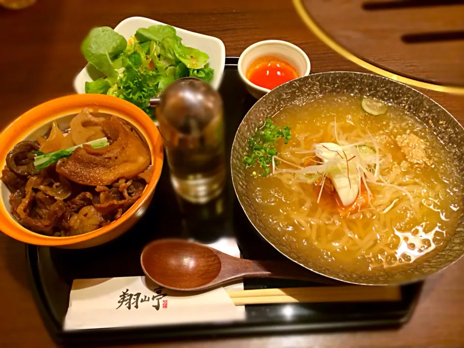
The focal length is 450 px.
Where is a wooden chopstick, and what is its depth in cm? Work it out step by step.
Pixel: (317, 294)
Endpoints: (230, 297), (399, 293)
Size in the image = √((399 − 230)² + (297 − 293)²) = 169 px
Physical size ≈ 11.6 cm
Distance from the camera = focal length × physical size / size in the image = 450 × 11.6 / 169 = 30.9 cm
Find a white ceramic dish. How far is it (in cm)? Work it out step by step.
Pixel: (187, 40)
Endpoints: (78, 73), (224, 47)
Size in the image = √((224 − 78)² + (73 − 47)²) = 148 px
Physical size ≈ 13.8 cm
Distance from the camera = focal length × physical size / size in the image = 450 × 13.8 / 148 = 42.0 cm
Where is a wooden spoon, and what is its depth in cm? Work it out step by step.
Pixel: (211, 267)
Endpoints: (140, 259), (339, 282)
Size in the image = √((339 − 140)² + (282 − 259)²) = 200 px
Physical size ≈ 13.9 cm
Distance from the camera = focal length × physical size / size in the image = 450 × 13.9 / 200 = 31.3 cm
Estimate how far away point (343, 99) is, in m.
0.380
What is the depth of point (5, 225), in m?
0.291
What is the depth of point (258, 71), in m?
0.408
